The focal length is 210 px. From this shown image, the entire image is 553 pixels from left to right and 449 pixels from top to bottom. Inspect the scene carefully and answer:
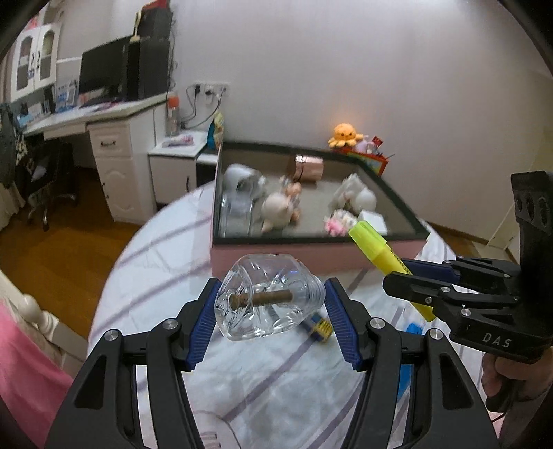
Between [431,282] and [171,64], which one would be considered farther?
[171,64]

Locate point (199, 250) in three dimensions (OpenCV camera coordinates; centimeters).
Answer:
(-8.0, 2.6, 22.7)

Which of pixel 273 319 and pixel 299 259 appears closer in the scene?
pixel 273 319

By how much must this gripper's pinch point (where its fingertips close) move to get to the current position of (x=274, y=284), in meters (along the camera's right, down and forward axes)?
(0.002, -0.008, -0.033)

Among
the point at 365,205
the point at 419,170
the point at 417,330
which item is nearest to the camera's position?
the point at 417,330

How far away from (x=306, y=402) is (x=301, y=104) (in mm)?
1382

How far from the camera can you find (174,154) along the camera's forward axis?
1007mm

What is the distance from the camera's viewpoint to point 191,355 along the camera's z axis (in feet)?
0.209

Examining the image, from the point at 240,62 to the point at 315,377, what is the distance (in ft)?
4.647

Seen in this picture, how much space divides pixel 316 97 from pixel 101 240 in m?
1.602

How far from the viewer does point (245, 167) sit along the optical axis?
36.8 cm

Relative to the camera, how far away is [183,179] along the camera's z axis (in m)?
1.114

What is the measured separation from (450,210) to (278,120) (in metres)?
1.858

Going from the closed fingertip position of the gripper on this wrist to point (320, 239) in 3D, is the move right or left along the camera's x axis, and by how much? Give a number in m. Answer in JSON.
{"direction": "right", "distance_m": 0.046}

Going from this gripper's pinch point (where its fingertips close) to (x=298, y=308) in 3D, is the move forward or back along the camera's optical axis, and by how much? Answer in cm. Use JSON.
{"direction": "back", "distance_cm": 3.3}

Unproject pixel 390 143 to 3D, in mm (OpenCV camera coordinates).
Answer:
(850, -600, 1265)

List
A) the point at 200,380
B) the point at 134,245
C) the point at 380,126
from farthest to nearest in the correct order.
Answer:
the point at 380,126 → the point at 134,245 → the point at 200,380

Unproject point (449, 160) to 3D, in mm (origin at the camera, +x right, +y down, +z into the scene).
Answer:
(1489, -561, 1257)

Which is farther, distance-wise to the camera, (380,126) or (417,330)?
(380,126)

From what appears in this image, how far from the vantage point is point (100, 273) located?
2.821 feet

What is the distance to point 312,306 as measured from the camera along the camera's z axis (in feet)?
0.331

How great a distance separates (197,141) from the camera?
3.726 feet

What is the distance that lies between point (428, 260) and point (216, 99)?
1.350 m

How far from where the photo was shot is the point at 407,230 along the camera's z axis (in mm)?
277

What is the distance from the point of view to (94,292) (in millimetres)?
771

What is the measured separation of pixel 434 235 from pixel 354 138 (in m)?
0.958

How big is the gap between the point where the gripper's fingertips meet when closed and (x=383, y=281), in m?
0.083
